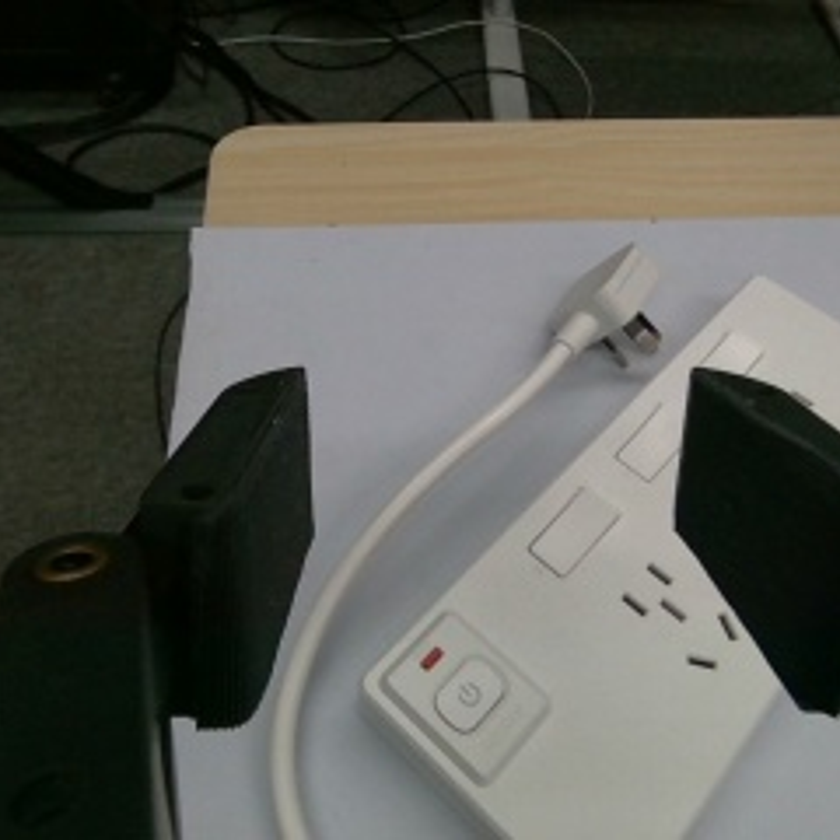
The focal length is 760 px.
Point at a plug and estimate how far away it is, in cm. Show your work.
Position in the image: (600, 313)
Edges: (556, 309), (640, 305)
Size in the image = √((640 − 556)² + (309 − 305)²) = 84 px
Physical size ≈ 3.0 cm
Distance from the camera = focal length × physical size ÷ size in the image = 760 × 3.0 ÷ 84 = 27.1 cm
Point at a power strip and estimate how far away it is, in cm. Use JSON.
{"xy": [575, 687], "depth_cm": 20.4}
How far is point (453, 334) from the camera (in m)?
0.30
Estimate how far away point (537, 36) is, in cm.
142.8
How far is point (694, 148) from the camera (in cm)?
39.1
